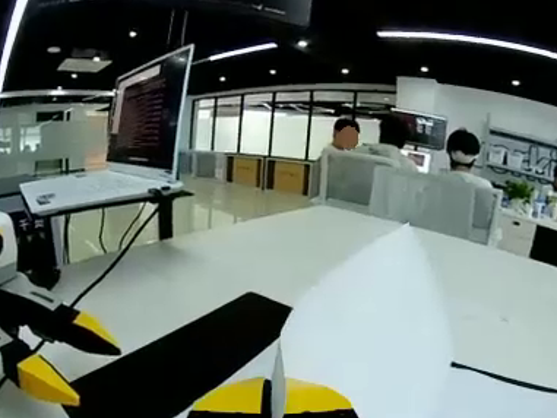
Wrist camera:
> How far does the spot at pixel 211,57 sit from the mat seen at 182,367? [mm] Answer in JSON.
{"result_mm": 5127}
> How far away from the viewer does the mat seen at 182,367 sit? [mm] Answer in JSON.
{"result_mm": 276}
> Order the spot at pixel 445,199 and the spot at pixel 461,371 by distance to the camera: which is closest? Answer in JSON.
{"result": "spot at pixel 461,371"}
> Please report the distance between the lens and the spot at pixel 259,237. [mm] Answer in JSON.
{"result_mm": 754}
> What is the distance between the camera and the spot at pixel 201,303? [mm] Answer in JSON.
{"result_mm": 415}
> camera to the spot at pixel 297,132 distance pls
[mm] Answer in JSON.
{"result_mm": 5310}
